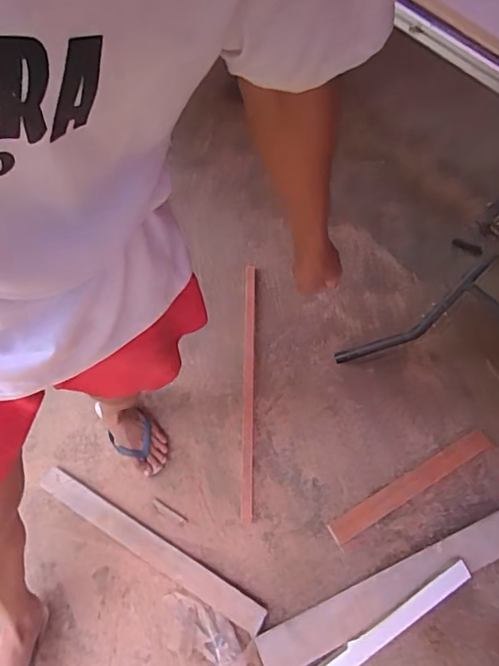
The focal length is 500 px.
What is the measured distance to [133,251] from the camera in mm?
459

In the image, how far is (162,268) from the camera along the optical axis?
0.52m

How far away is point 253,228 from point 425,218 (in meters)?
0.64

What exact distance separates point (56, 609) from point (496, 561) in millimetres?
1022

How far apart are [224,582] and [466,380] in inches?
35.67

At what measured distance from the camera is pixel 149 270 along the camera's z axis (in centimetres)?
49.4

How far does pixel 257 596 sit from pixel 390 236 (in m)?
1.31

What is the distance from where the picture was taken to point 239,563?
1137mm

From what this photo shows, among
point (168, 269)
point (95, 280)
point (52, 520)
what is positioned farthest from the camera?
point (52, 520)

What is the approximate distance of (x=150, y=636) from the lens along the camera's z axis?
105.5 cm

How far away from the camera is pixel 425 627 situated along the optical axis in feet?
3.63

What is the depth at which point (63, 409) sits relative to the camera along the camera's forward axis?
127.3 cm

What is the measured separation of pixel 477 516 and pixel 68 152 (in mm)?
1320

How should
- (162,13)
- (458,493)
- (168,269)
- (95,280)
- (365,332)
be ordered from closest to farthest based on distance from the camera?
(162,13) → (95,280) → (168,269) → (458,493) → (365,332)

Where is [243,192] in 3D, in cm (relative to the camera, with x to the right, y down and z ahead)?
(-2.1, -49.9, 176.5)

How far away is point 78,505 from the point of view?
1.17 meters

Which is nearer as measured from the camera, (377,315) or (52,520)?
(52,520)

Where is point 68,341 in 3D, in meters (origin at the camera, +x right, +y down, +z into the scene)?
(-0.170, 0.008, 0.466)

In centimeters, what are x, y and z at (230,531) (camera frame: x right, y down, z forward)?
(-4.4, 46.8, 117.3)

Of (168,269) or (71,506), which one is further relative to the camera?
(71,506)

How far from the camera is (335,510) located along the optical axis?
1220 mm

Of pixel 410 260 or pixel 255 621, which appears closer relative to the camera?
pixel 255 621

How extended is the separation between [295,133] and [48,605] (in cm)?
110.3
